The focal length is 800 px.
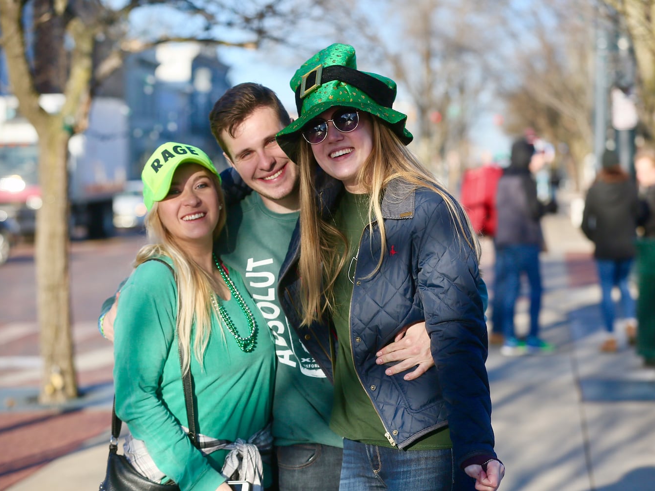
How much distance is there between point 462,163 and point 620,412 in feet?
173

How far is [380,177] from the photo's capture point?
2223 millimetres

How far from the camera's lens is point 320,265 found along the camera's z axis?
2.31 meters

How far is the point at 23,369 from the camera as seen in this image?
26.1 feet

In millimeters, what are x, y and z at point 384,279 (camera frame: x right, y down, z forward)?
(153, 91, 2152)

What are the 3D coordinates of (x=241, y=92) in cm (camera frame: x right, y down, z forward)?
(-28, -51, 264)

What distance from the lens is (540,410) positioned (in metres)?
5.81

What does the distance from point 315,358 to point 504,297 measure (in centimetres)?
558

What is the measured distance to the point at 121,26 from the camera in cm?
711

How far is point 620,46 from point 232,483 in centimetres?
1166

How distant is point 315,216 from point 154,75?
40746 millimetres

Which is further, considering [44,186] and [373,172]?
[44,186]

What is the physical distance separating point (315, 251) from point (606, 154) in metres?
6.26

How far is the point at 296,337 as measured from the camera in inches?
103

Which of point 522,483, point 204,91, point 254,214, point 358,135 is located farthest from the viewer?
point 204,91

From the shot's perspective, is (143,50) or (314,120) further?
(143,50)

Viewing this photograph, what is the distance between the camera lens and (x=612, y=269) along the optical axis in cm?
780

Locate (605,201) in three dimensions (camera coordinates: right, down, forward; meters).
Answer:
(2.71, -0.43, 7.76)

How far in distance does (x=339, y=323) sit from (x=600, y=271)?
20.1 feet

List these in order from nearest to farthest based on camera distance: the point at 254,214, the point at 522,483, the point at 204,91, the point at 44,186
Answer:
the point at 254,214 → the point at 522,483 → the point at 44,186 → the point at 204,91

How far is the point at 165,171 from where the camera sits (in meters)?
2.44

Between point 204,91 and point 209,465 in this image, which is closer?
point 209,465

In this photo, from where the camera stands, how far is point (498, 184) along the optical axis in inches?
306
